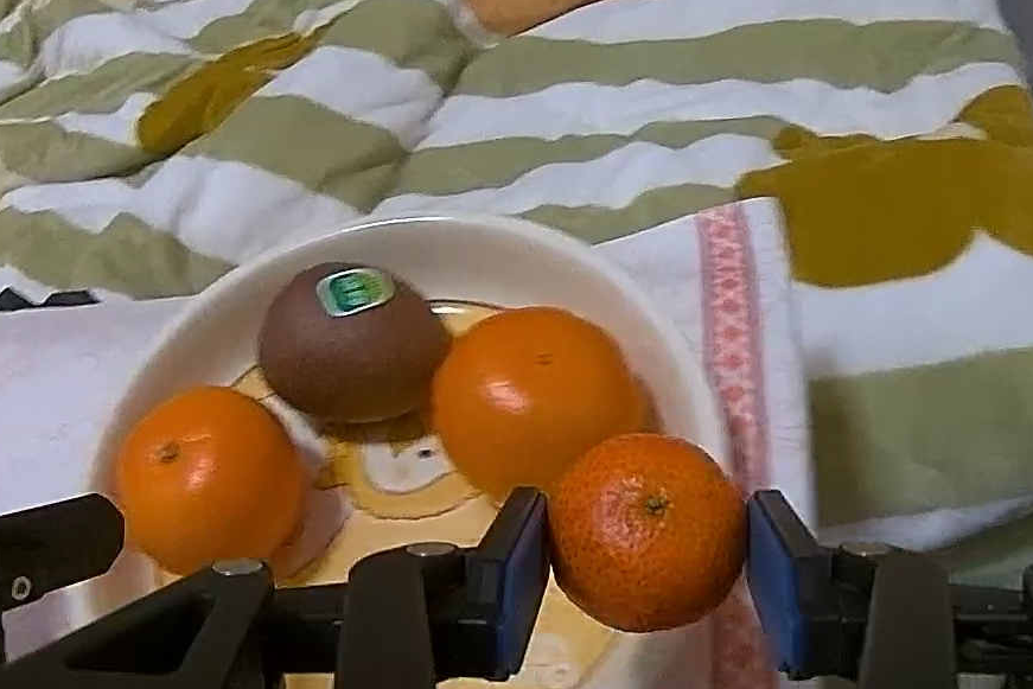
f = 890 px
* **depth reading for the plate (inches):** 11.0
* **the mandarin camera depth (inches):** 4.9
* **the mandarin est. width (inches):** 1.2
* **point-to-point distance the mandarin at pixel (648,533)–the plate at pixel (203,313) (inches):** 8.6
